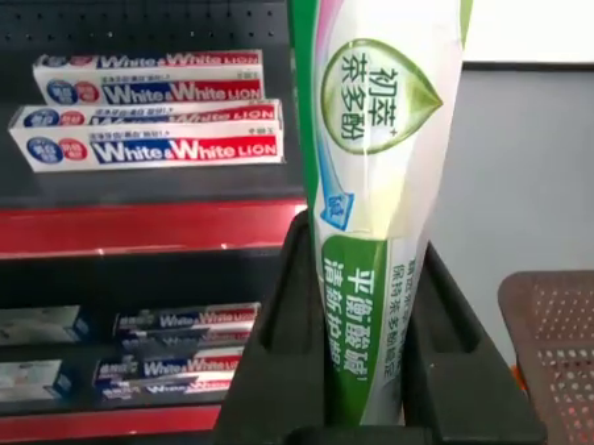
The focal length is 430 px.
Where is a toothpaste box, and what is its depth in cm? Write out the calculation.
Location: (211, 77)
Edge pixels: (37, 81), (262, 75)
Span in pixels = sqrt((262 - 37)^2 + (81 - 75)^2) = 225 px
Physical span: about 21.3 cm
Distance = focal length * physical span / span in pixels = 430 * 21.3 / 225 = 40.7 cm
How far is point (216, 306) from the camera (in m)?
0.690
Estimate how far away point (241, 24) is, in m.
0.515
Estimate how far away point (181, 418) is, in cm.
64.8
